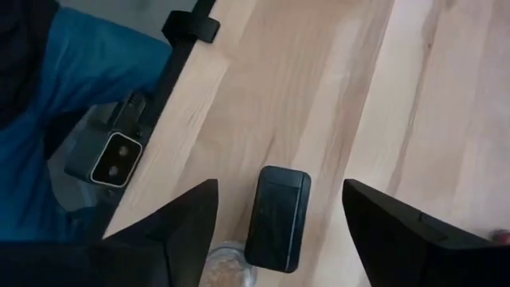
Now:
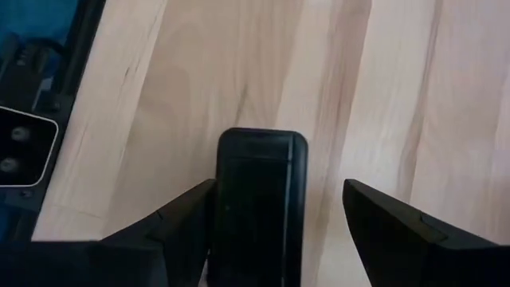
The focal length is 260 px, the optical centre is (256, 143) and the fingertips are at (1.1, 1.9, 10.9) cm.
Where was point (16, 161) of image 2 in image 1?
[117, 169]
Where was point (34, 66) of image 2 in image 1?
[136, 108]
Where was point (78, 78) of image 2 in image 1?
[157, 117]
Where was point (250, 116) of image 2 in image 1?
[274, 158]
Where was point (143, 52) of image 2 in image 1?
[204, 104]
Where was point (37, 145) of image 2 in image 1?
[128, 159]
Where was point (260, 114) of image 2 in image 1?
[281, 158]
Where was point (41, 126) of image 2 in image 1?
[133, 147]
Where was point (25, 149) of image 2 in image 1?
[123, 161]
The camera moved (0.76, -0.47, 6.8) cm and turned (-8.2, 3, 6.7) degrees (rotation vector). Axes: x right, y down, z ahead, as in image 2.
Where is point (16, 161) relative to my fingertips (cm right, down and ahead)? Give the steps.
In image 1: (117, 169)
Lens distortion: small
Without the rotation = (117, 169) rotated by (8.2, -3, -6.7) degrees = (102, 149)
Parallax in x = 102 - 16 = 86 px
Pixels from centre = 102 - 256 = -154 px
Depth = (focal length * move right - pixels from centre * move ahead) / parallax = (260 * 0.76 - (-154) * 6.8) / 86 = (197.6 - (-1047.2)) / 86 = 1244.8 / 86 = 14.5 cm
Right of the camera ≈ -13.6 cm
Down from the camera ≈ 1.0 cm
Offset = (right, down, depth) - fingertips = (-13.6, 1.0, 14.5) - (1.1, 1.9, 10.9) = (-14.7, -0.9, 3.6) cm
Between the fingers? no
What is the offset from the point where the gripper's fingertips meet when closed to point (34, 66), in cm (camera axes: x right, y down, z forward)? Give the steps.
In image 1: (136, 108)
Lens distortion: small
Without the rotation = (136, 108) rotated by (8.2, -3, -6.7) degrees = (110, 84)
Parallax in x = 110 - 34 = 76 px
Pixels from centre = 110 - 256 = -146 px
Depth = (focal length * move right - pixels from centre * move ahead) / parallax = (260 * 0.76 - (-146) * 6.8) / 76 = (197.6 - (-992.8)) / 76 = 1190.4 / 76 = 15.7 cm
Right of the camera ≈ -13.6 cm
Down from the camera ≈ -4.7 cm
Offset = (right, down, depth) - fingertips = (-13.6, -4.7, 15.7) - (1.1, 1.9, 10.9) = (-14.7, -6.6, 4.8) cm
Between the fingers? no
